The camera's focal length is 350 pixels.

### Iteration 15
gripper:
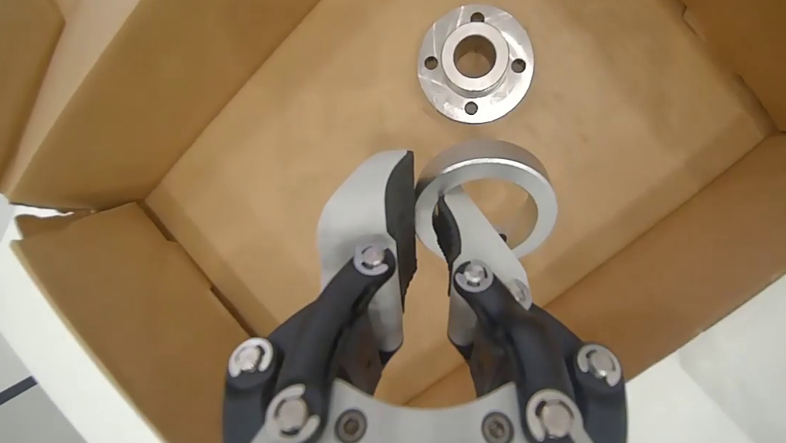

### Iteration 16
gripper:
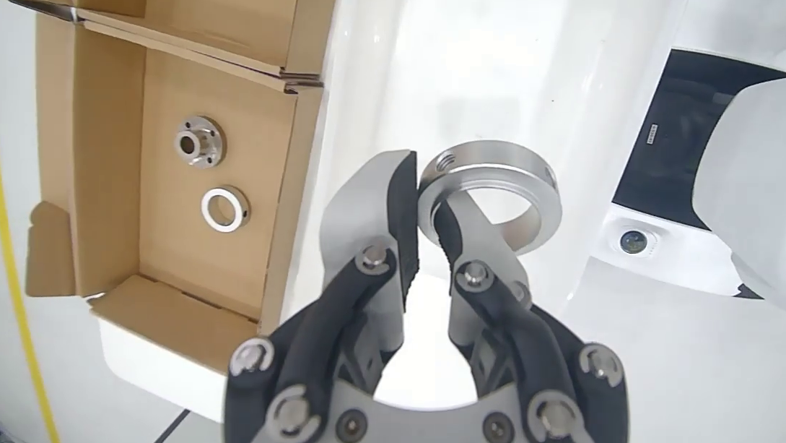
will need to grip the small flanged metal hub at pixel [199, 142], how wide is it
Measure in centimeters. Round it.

5

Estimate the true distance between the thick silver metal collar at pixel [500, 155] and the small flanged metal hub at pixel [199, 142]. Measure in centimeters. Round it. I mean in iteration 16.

34

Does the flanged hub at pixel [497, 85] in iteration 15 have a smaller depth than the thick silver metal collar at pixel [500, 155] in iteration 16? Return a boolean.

false

